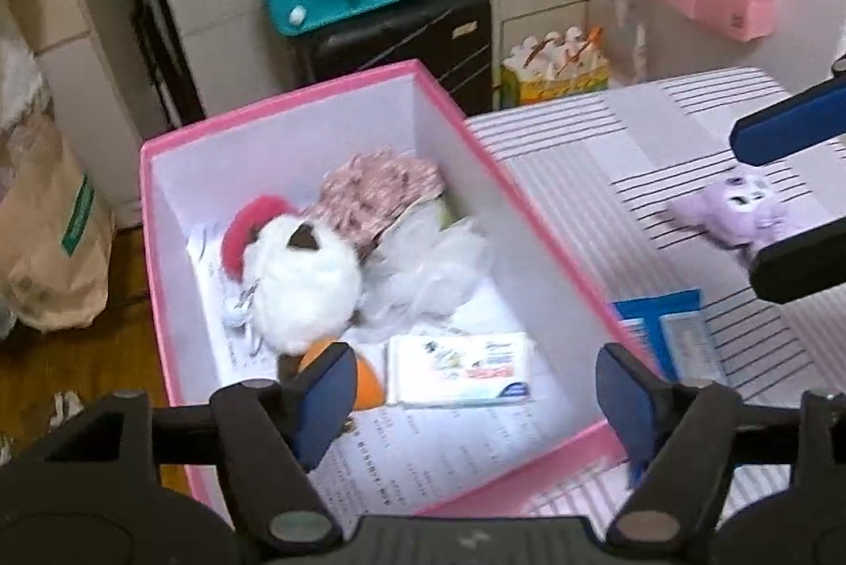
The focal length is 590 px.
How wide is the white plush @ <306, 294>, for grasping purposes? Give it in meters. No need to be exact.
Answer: 0.06 m
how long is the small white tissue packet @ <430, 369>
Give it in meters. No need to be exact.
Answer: 0.08 m
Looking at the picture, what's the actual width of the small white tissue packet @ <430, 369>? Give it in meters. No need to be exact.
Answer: 0.04 m
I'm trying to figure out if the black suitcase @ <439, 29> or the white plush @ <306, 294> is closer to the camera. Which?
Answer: the white plush
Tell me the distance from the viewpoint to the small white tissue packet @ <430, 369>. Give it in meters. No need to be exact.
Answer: 0.33 m
